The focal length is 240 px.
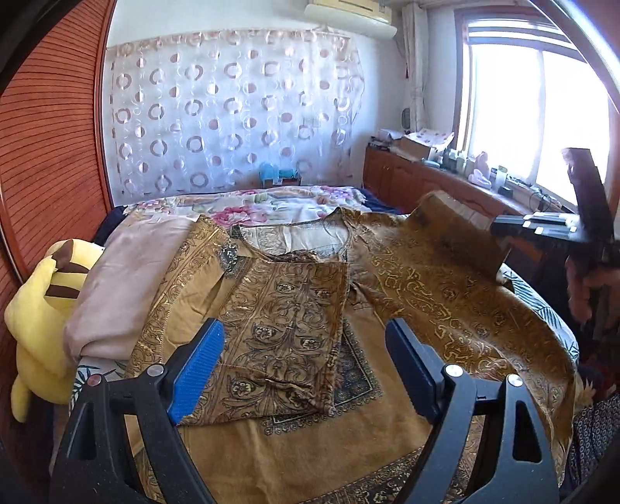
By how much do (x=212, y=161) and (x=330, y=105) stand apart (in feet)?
3.433

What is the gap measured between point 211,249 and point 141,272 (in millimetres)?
95

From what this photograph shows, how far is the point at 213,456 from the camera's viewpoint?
11.7cm

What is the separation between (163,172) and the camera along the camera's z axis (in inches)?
61.98

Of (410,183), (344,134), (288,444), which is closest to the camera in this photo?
(288,444)

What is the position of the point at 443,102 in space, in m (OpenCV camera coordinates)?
(1.125, -1.281, 1.381)

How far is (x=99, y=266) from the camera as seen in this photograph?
0.233 meters

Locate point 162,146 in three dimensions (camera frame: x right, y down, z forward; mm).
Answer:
(-1084, -880, 1462)

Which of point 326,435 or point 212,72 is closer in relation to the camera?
point 326,435

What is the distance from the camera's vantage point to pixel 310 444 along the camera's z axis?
134 millimetres

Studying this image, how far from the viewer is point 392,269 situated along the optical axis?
30.8cm

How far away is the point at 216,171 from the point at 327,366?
1865 millimetres

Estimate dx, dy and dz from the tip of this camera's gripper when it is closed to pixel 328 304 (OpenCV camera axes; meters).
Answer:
(0.027, 0.011, 0.123)

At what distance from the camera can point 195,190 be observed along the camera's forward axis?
1737mm

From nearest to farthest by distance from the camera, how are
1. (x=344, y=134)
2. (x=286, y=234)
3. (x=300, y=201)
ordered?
(x=286, y=234) → (x=300, y=201) → (x=344, y=134)

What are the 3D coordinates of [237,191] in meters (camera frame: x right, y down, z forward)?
(-0.369, -0.391, 1.278)

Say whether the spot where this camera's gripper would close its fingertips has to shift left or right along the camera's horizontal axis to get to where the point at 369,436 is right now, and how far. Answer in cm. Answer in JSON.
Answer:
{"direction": "right", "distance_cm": 4.9}

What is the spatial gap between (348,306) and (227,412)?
160 mm

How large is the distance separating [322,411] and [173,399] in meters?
0.129

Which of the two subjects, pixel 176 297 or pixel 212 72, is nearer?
pixel 176 297

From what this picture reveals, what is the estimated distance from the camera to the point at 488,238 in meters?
0.257

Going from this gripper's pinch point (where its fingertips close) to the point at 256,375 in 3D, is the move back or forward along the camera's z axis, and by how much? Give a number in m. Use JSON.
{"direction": "forward", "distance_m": 0.045}

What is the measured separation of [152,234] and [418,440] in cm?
37.4

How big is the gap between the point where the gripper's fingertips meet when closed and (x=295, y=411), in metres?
0.078

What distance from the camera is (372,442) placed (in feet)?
0.438

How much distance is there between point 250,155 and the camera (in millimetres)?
1743

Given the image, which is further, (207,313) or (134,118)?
(134,118)
